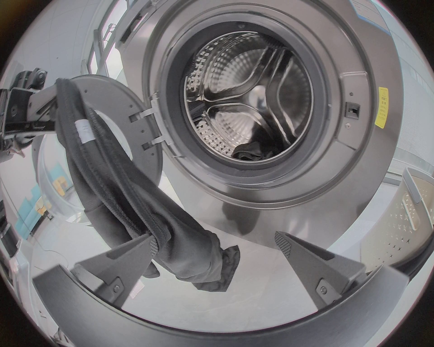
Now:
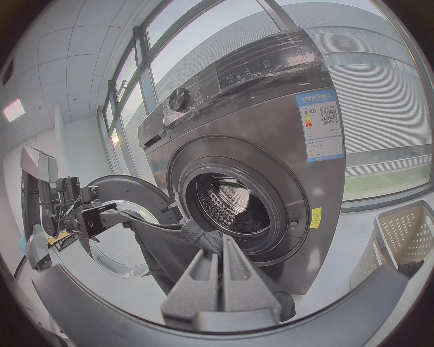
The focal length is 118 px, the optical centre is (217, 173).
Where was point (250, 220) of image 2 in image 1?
[257, 150]
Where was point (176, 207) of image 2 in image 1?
[152, 115]
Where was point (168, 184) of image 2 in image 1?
[143, 86]
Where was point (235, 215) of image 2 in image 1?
[235, 147]
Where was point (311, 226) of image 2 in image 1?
[377, 122]
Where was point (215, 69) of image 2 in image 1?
out of view
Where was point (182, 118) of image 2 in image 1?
out of view
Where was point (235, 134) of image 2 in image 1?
out of view
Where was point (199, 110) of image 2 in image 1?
out of view
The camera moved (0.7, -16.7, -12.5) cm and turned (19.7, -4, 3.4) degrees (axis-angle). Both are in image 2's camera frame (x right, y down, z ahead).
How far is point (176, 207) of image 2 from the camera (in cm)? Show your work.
In image 1: (152, 115)
Lens distortion: too large to triangulate
Estimated depth ≈ 43.6 cm
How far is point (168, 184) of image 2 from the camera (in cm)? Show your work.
In image 1: (143, 86)
Lens distortion: too large to triangulate
Estimated depth ≈ 41.5 cm
